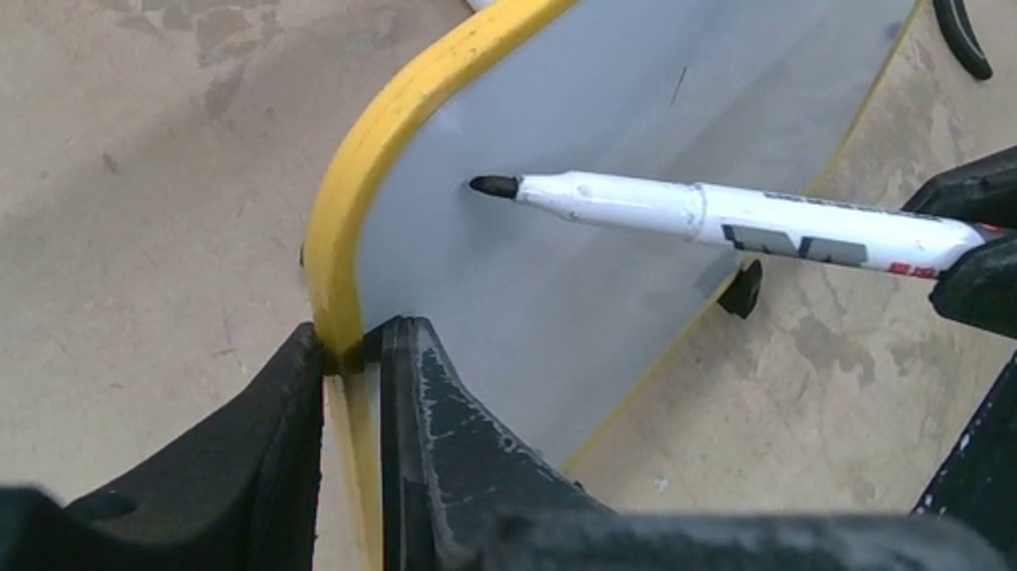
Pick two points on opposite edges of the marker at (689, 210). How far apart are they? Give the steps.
Physical span ≈ 7.9 cm
Edges: (478, 178), (963, 252)
Span in pixels = √((963 − 478)² + (252 − 178)²) = 491 px
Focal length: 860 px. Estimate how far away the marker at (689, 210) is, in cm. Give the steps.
Distance from the camera = focal length × physical span / span in pixels = 860 × 7.9 / 491 = 13.8 cm
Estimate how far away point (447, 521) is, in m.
0.070
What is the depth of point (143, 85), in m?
0.412
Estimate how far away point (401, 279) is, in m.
0.136
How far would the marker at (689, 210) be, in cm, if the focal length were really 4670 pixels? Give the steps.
Distance from the camera = focal length × physical span / span in pixels = 4670 × 7.9 / 491 = 75.1 cm
